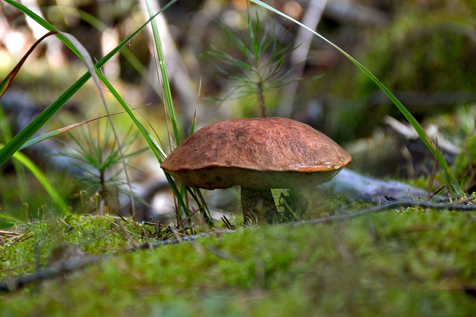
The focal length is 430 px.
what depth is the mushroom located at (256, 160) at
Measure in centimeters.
around 21.7 cm
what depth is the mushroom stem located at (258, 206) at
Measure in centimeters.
around 24.8 cm
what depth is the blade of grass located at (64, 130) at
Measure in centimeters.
around 24.4 cm
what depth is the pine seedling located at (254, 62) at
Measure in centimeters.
around 34.1 cm
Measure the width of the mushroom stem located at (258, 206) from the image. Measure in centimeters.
around 2.2 cm
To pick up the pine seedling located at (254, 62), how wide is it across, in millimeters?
around 80 mm
